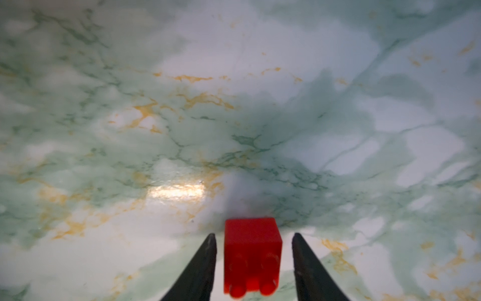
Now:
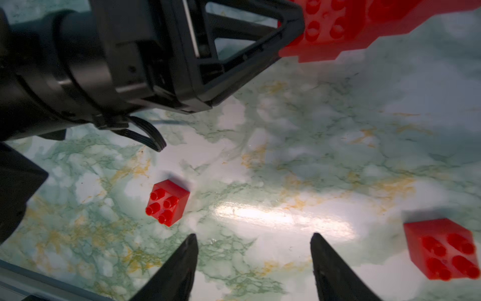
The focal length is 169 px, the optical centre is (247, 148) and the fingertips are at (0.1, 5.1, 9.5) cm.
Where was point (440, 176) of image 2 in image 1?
[249, 164]
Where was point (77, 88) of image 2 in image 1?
out of view
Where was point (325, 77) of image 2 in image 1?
[44, 7]
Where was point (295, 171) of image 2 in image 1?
[51, 182]
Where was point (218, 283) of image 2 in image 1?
out of view
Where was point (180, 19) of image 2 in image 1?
out of view
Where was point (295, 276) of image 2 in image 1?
out of view
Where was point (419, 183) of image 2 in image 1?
[226, 176]
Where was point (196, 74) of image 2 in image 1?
out of view
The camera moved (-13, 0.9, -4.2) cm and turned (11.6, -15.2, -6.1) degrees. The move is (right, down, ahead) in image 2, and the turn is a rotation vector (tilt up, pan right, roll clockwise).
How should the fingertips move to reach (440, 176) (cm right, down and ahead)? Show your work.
In image 1: (249, 164)
Lens distortion: small
Without the rotation = (249, 164) rotated by (-11.6, 15.2, 6.1) degrees = (292, 204)
Parallax in x = 292 - 440 = -148 px
Pixels from centre = 292 - 247 = 45 px
Depth = (focal length * move right - pixels from centre * move ahead) / parallax = (169 * (-13) - 45 * (-4.2)) / (-148) = (-2197 - (-189)) / (-148) = -2008 / (-148) = 13.6 cm
Right of the camera ≈ 15.6 cm
Down from the camera ≈ 2.1 cm
Offset = (right, down, depth) - fingertips = (15.6, 2.1, 13.6) - (0.1, 5.1, 9.5) = (15.5, -3.0, 4.1) cm
Would the fingertips close on that exact spot? no
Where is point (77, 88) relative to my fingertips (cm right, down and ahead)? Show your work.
In image 1: out of view, so can't triangulate
Depth by eye ≈ 8.9 cm
Right of the camera ≈ -9.1 cm
Down from the camera ≈ -3.0 cm
Offset = (right, down, depth) - fingertips = (-9.1, -3.0, 8.9) - (0.1, 5.1, 9.5) = (-9.2, -8.1, -0.6) cm
Would the fingertips close on that exact spot? no
